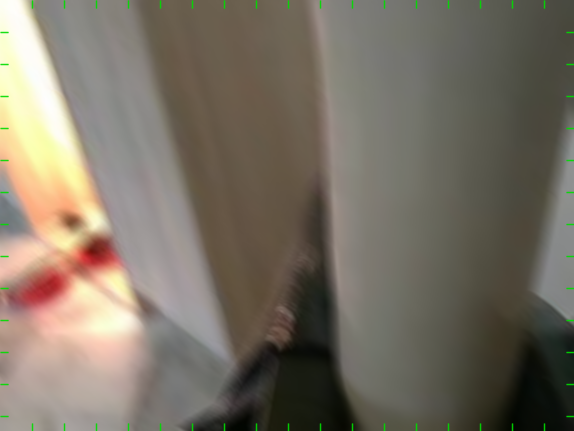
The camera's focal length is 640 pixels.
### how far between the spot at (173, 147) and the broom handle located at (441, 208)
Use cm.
89.6 cm

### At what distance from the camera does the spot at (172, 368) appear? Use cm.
124.4 cm

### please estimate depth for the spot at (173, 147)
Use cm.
93.1 cm

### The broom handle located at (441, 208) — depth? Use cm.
5.6 cm

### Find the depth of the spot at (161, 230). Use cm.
109.7 cm

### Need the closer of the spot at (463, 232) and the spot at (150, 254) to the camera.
the spot at (463, 232)

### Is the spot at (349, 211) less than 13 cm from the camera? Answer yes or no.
yes

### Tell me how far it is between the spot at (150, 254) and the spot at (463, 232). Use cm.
117.2 cm

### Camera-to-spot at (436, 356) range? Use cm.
6.1 cm

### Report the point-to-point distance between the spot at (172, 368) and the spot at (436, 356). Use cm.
123.8 cm

